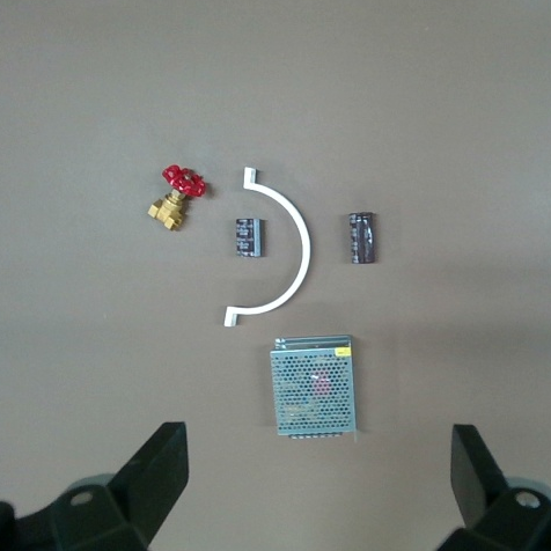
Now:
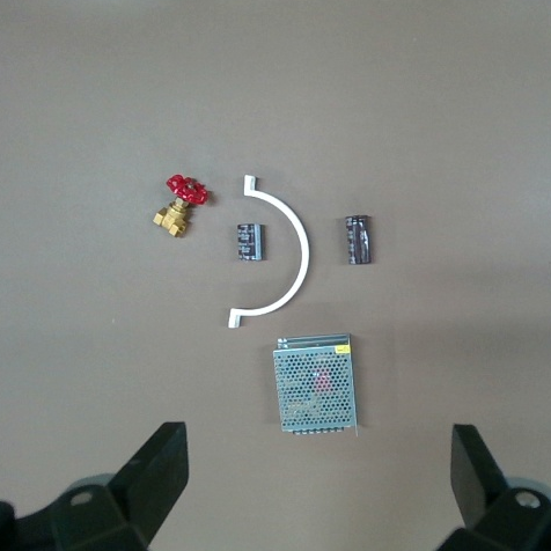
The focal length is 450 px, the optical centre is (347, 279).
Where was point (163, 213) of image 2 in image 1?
[159, 205]
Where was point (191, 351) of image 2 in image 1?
[185, 349]
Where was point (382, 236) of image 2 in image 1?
[387, 235]
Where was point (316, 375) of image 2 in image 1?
[315, 378]
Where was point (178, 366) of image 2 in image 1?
[172, 364]
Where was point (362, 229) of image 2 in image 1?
[367, 227]
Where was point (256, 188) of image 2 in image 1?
[256, 181]
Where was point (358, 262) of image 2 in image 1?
[361, 261]
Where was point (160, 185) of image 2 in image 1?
[156, 176]
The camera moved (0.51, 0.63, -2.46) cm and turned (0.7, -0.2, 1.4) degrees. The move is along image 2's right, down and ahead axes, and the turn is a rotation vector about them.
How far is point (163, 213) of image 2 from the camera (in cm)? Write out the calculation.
Match in image 1: (159, 205)
Lens distortion: small
Without the rotation = (159, 205) rotated by (-0.7, 0.2, -1.4) degrees = (160, 215)
Shift in x = 160 - 163 = -3 px, too small to triangulate
Estimated depth ≈ 57.2 cm
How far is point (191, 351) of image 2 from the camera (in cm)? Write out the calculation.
Match in image 1: (185, 349)
Lens distortion: small
Without the rotation = (185, 349) rotated by (-0.7, 0.2, -1.4) degrees = (188, 358)
Shift in y = 358 - 351 = 7 px, too small to triangulate
Estimated depth ≈ 61.4 cm
